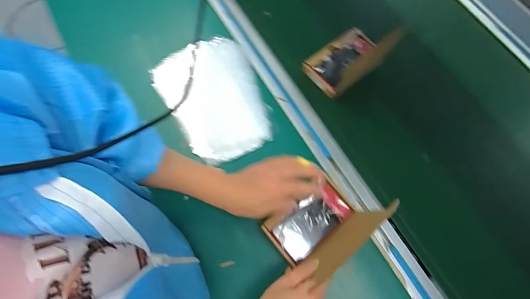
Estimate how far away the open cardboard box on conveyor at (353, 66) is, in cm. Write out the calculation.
Edge pixels: (320, 89), (402, 26)
Real span ≈ 18.0 cm
Span in pixels = sqrt((402 - 320)^2 + (89 - 26)^2) = 103 px
Focal length ≈ 320 px
Distance from the camera = focal length * real span / span in pixels = 320 * 18.0 / 103 = 55.9 cm
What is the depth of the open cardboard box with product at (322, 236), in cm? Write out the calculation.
Edge pixels: (316, 280), (398, 198)
Real span ≈ 16.3 cm
Span in pixels = sqrt((398 - 316)^2 + (280 - 198)^2) = 116 px
Distance from the camera = focal length * real span / span in pixels = 320 * 16.3 / 116 = 45.0 cm
